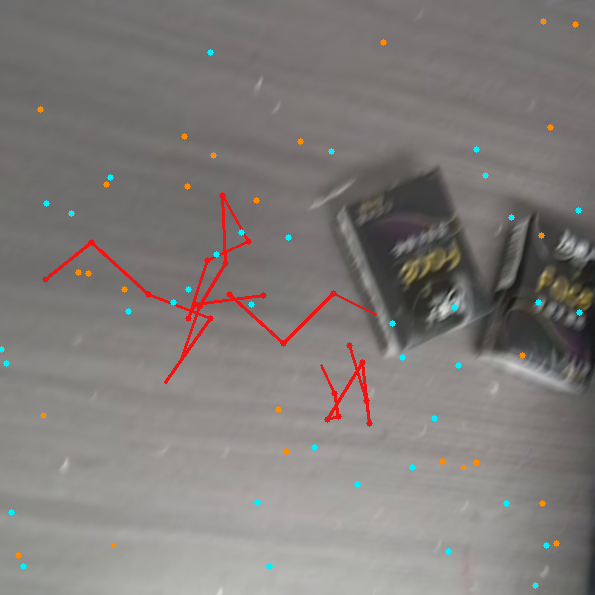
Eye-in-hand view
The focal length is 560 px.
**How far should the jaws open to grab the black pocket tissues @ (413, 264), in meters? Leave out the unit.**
0.049

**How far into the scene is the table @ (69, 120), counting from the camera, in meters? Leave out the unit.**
0.237

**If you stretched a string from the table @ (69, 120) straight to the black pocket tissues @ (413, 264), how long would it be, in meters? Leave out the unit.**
0.156

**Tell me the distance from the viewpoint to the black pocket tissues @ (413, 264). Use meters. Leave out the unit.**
0.237

